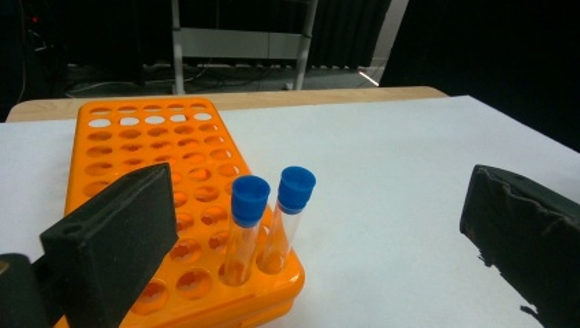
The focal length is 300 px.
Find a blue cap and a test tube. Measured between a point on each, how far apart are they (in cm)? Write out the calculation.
Blue cap: pixel (251, 187), depth ≈ 12.8 cm
Test tube: pixel (298, 181), depth ≈ 13.9 cm
Offset in the image plane ≈ 2.1 cm
Depth offset = 13.9 - 12.8 = 1.1 cm
Total distance = √(offset in the image plane² + depth offset²) = √(2.1² + 1.1²) = 2.4 cm
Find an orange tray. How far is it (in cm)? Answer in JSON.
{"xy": [136, 133], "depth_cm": 26.2}
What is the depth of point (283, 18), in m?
2.037
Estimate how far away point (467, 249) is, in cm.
27.8
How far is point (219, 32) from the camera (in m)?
1.600
